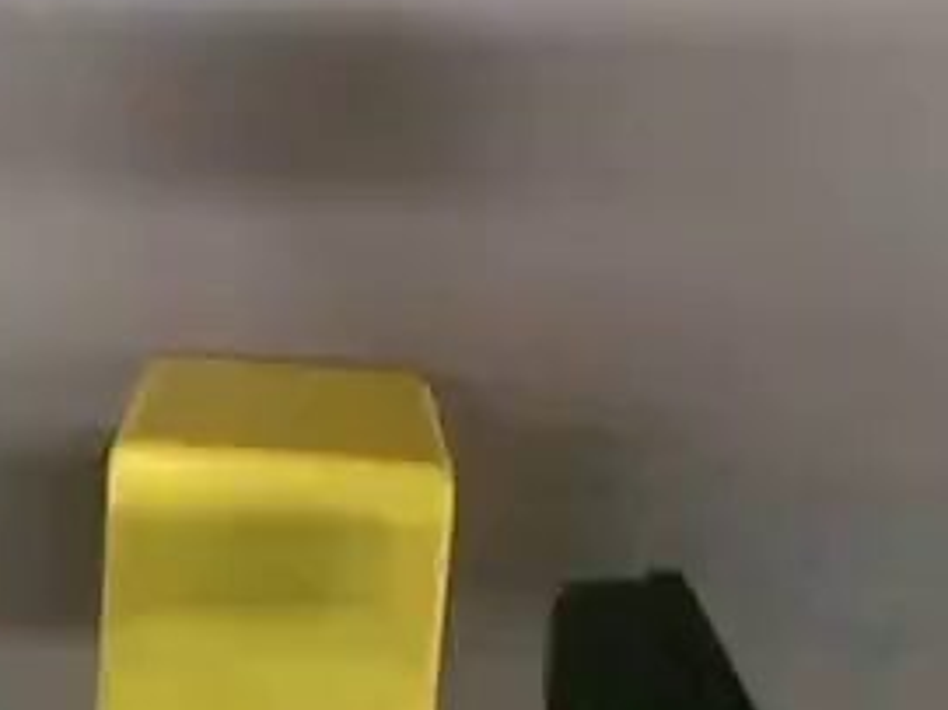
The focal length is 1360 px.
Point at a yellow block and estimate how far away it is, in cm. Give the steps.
Pixel: (281, 498)
Opposite edges: (107, 554), (446, 576)
Apparent size = sqrt((446 - 107)**2 + (576 - 554)**2) = 340 px
Real size ~ 4.8 cm
Depth = focal length * real size / apparent size = 1360 * 4.8 / 340 = 19.2 cm
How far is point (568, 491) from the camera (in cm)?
24.4
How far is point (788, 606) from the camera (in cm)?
24.9
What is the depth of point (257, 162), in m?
0.234
